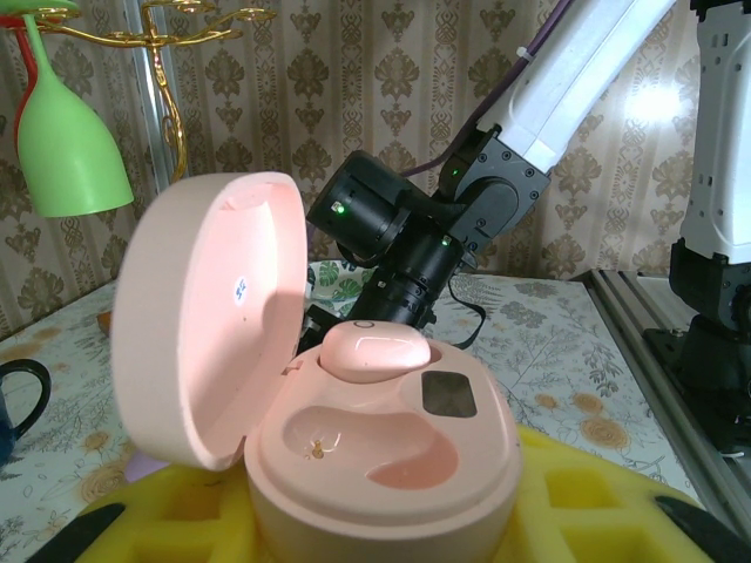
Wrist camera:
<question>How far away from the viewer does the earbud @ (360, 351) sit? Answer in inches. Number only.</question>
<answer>3.2</answer>
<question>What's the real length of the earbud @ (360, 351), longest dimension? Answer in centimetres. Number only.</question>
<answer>2.0</answer>
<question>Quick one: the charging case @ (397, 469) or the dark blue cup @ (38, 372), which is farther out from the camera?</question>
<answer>dark blue cup</answer>
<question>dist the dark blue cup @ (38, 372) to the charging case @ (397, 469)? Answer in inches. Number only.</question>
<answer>15.7</answer>
